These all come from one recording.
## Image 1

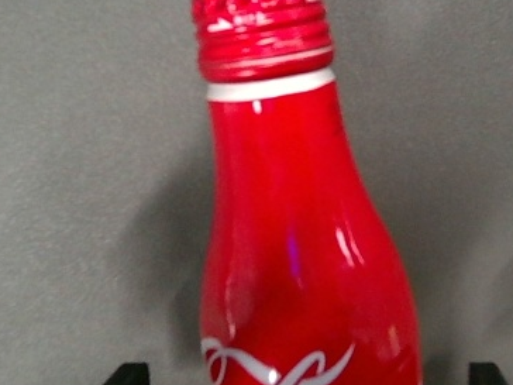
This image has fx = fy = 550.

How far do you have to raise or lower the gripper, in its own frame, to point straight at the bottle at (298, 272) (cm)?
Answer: up by 4.2
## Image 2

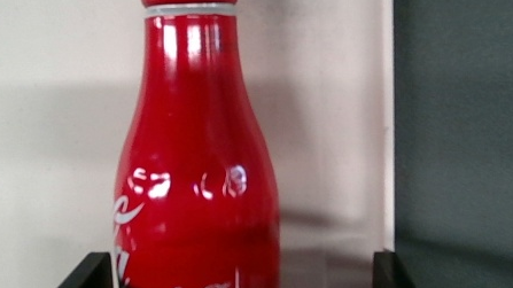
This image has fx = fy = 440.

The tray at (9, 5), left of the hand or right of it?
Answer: left
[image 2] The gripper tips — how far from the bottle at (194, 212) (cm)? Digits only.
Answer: 4.3
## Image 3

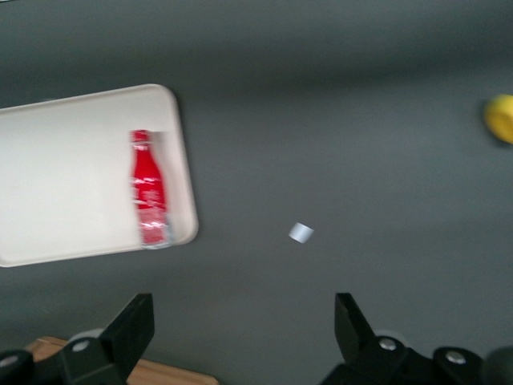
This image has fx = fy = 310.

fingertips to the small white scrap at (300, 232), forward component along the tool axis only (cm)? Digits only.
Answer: 37.7
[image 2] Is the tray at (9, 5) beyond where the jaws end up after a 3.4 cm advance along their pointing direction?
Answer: yes
